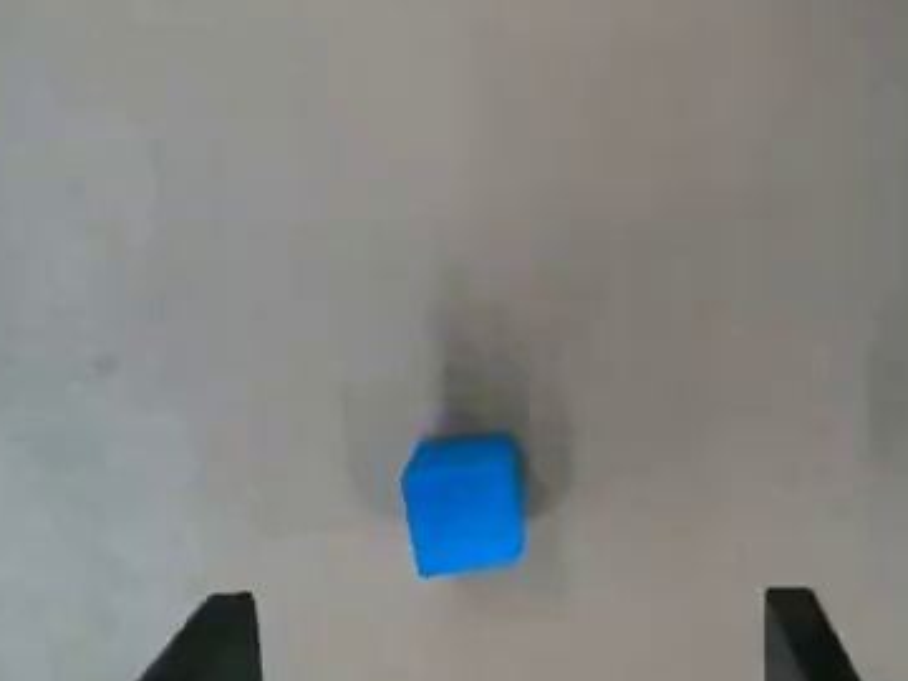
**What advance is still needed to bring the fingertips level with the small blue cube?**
1.8 cm in the pointing direction.

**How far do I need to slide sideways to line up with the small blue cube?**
Close to 1.1 cm to the left.

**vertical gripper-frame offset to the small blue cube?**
Go 1.5 cm up.

